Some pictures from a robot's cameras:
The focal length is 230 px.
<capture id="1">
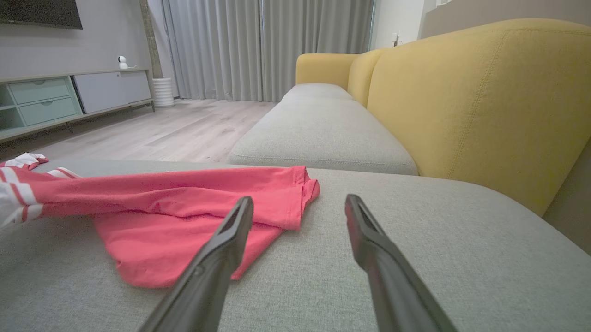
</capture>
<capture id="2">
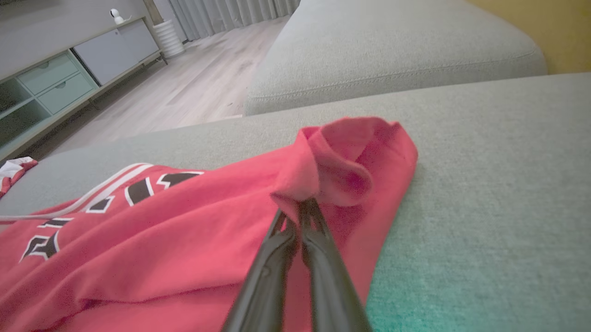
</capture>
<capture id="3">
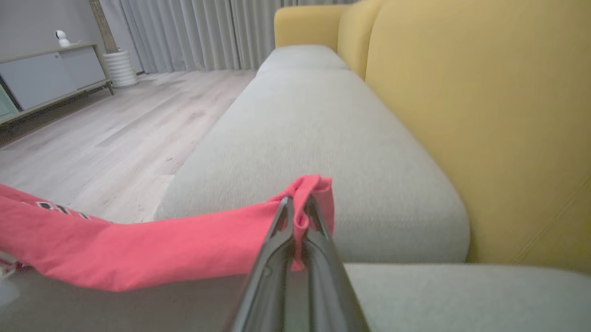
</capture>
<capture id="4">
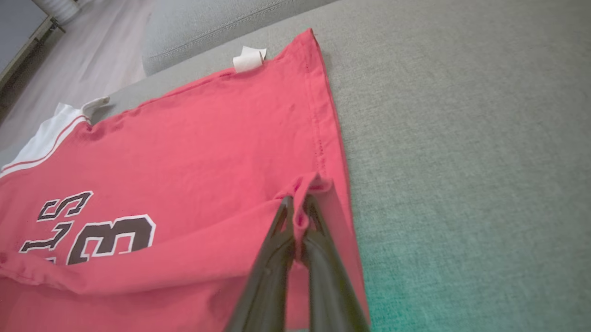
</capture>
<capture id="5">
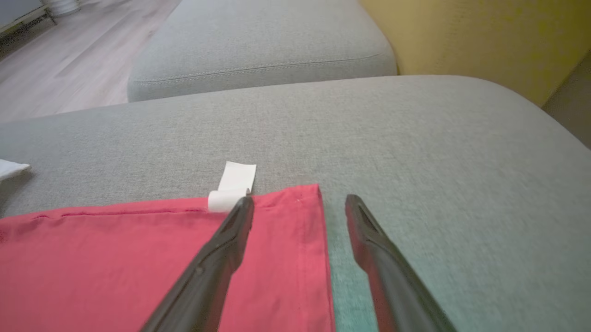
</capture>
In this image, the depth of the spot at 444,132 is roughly 0.2 meters.
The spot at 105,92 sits 1.1 meters from the camera.
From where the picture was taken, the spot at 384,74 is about 0.4 meters away.
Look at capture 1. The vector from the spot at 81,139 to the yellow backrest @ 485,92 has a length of 2.5 meters.
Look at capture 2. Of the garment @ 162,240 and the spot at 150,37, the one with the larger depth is the spot at 150,37.
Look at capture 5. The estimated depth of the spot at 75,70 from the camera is 1.3 meters.
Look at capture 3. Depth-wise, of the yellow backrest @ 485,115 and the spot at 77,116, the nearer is the yellow backrest @ 485,115.
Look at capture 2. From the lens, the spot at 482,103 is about 0.2 meters away.
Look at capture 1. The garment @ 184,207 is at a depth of 0.3 meters.
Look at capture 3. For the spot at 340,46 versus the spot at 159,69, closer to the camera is the spot at 340,46.
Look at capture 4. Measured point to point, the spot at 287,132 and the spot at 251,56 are 0.1 meters apart.
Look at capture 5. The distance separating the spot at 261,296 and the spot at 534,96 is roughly 0.6 meters.
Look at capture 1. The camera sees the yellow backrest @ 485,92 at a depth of 0.5 meters.
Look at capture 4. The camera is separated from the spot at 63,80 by 1.5 meters.
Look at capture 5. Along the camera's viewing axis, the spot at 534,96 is 0.4 meters out.
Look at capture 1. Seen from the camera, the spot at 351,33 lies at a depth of 3.2 meters.
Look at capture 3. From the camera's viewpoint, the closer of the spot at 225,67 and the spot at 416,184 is the spot at 416,184.
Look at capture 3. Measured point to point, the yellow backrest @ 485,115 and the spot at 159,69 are 4.0 meters apart.
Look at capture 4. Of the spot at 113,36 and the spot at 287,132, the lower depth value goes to the spot at 287,132.
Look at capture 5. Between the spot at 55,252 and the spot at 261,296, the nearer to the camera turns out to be the spot at 261,296.
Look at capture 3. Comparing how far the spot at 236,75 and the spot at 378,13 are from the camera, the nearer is the spot at 378,13.
